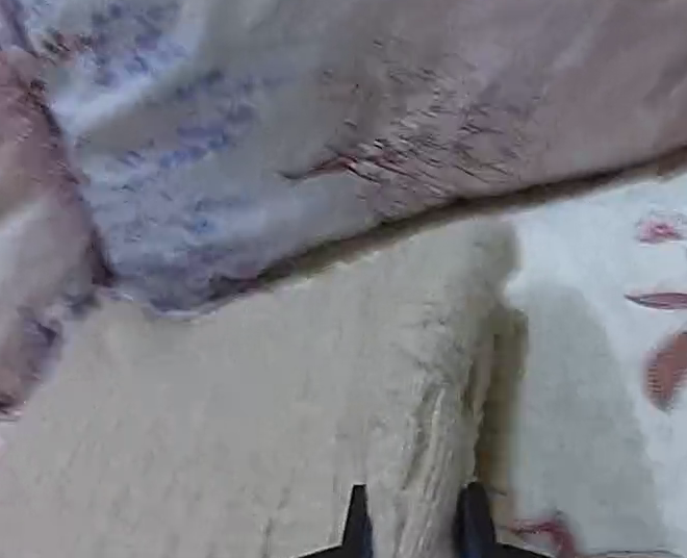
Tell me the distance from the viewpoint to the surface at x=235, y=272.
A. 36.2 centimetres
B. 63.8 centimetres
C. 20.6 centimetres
A
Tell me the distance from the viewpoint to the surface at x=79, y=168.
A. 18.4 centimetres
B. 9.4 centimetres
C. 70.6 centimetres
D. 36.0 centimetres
D
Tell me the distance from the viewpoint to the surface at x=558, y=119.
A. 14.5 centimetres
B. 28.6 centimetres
B
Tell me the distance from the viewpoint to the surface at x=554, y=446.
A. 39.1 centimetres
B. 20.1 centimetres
B
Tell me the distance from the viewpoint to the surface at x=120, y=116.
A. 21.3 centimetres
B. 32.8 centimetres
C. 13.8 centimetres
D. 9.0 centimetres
B
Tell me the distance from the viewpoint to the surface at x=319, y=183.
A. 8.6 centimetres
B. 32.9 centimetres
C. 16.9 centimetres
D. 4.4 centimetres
B
